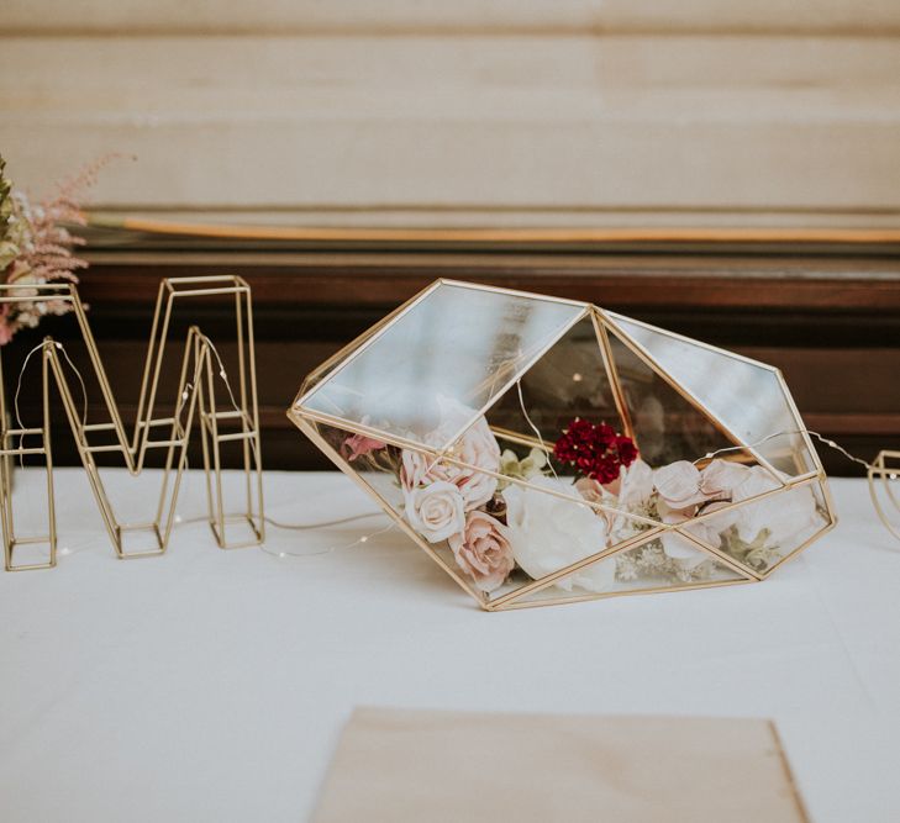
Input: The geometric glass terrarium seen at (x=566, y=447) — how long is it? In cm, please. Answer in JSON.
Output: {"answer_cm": 28.9}
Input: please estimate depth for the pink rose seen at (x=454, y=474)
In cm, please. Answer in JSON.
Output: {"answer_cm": 77.2}
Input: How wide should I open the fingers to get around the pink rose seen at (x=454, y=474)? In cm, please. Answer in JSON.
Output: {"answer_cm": 5.1}
